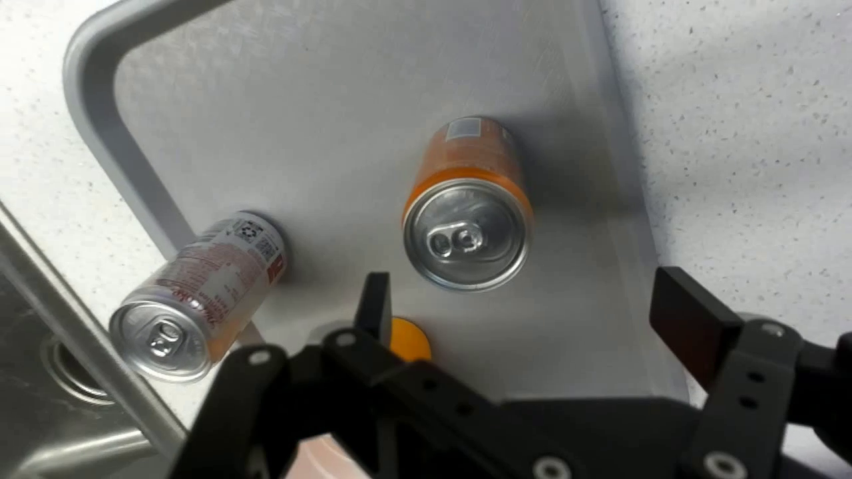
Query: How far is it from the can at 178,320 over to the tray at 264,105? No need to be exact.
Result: 135 mm
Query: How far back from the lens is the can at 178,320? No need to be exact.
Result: 239 mm
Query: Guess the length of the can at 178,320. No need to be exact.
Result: 111 mm
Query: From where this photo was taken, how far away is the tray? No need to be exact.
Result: 295 mm
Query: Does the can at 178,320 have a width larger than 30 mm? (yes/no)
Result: Yes
